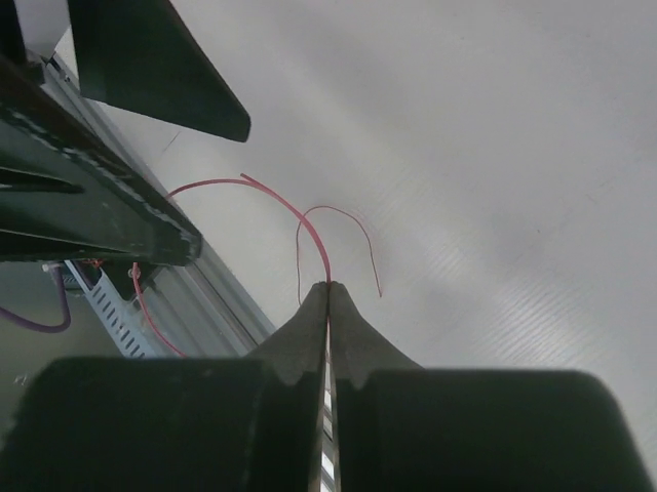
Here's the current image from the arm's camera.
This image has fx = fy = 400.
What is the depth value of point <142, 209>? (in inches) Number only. 4.3
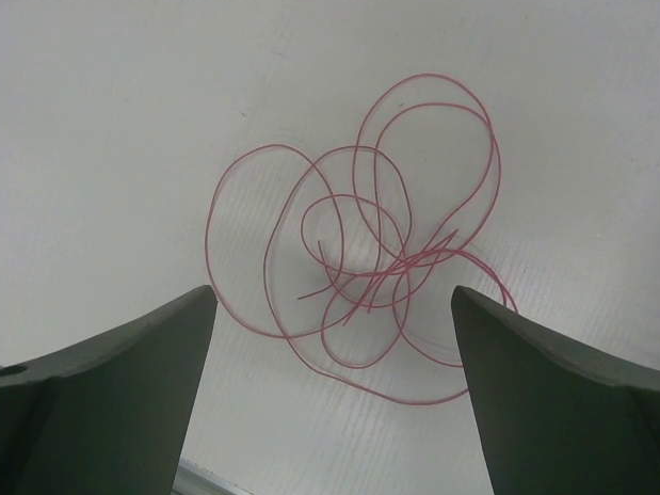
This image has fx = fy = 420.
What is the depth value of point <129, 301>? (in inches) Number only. 10.9
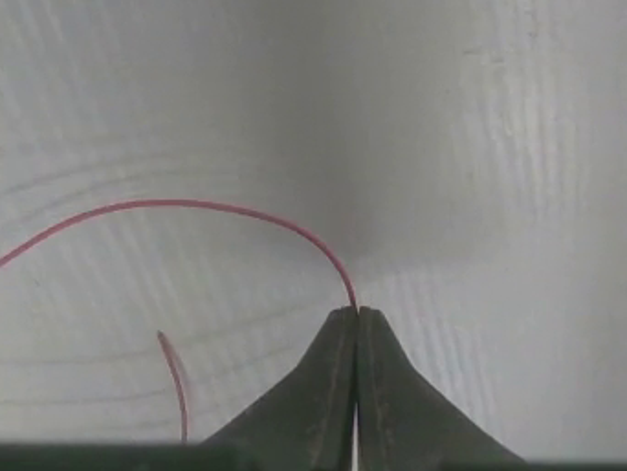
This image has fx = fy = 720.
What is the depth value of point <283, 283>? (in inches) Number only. 6.5
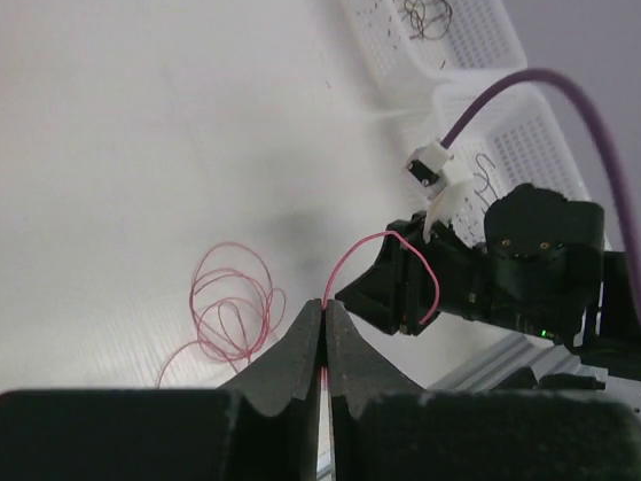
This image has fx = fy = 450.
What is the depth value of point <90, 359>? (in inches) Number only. 14.6
